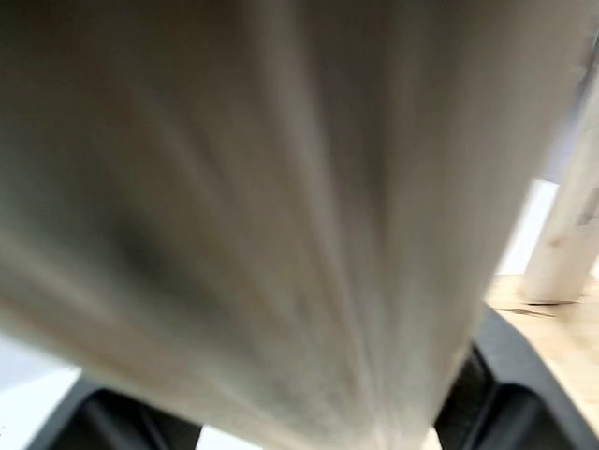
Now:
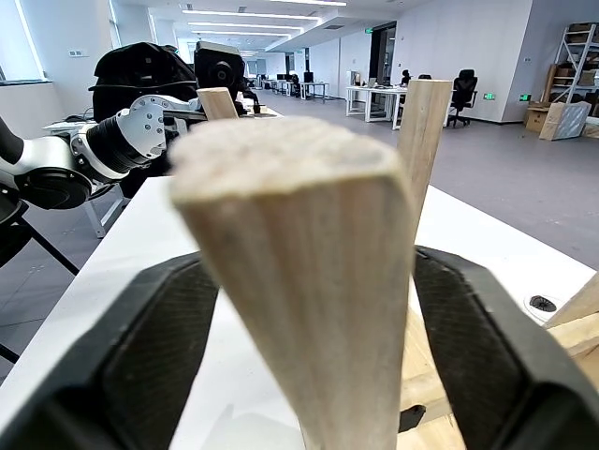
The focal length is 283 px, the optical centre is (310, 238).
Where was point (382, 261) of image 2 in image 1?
moved
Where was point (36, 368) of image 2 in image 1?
out of view
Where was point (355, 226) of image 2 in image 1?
moved
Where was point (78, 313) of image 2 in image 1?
out of view
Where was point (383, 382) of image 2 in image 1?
moved
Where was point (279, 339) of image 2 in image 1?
moved
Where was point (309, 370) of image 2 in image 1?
moved
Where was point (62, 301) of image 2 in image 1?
out of view
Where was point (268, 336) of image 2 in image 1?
moved
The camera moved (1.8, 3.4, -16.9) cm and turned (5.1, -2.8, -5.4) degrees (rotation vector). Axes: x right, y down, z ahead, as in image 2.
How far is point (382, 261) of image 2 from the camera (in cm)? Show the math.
In image 1: it moved, so can't triangulate
Estimated depth ≈ 7.0 cm
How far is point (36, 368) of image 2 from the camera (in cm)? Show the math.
In image 1: out of view, so can't triangulate
Estimated depth ≈ 27.8 cm
